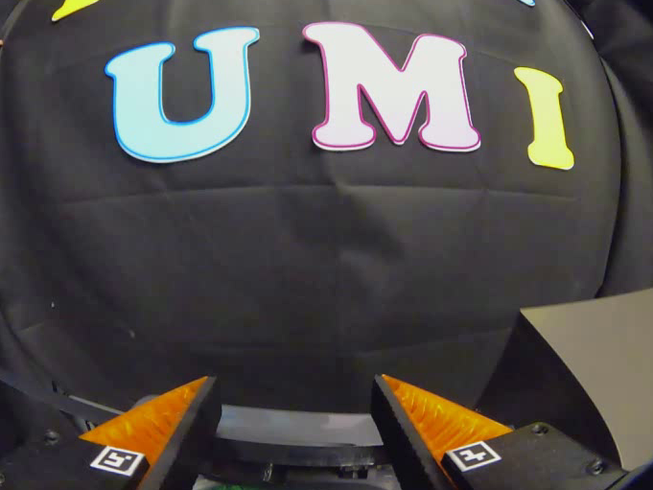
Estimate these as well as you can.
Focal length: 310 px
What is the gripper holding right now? Nothing, it's empty.
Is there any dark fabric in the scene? Yes, there is.
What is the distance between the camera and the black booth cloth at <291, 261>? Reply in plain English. Depth: 60.3 cm.
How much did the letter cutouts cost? The photo can't show their price.
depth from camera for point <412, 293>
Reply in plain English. Point <412, 293> sits about 64.1 cm away.
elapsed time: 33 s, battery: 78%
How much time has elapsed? 33 s
